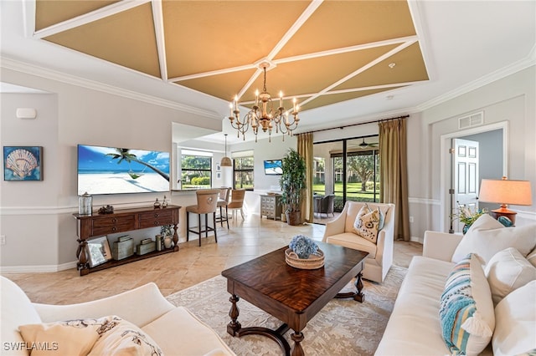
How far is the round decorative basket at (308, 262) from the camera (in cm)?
183.8
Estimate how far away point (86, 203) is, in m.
2.984
